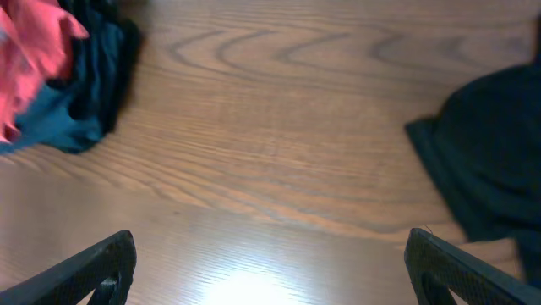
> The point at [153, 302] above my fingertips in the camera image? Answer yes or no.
No
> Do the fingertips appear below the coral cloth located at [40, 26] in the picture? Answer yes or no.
Yes
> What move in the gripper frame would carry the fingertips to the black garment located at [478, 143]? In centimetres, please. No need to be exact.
25 cm right, 5 cm down and 22 cm forward
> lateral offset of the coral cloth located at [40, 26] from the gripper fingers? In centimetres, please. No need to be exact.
30 cm left
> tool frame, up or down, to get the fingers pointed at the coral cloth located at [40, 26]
Up
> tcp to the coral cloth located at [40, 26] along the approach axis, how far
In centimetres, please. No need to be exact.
32 cm
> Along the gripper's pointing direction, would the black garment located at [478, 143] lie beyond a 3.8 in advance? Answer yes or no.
Yes
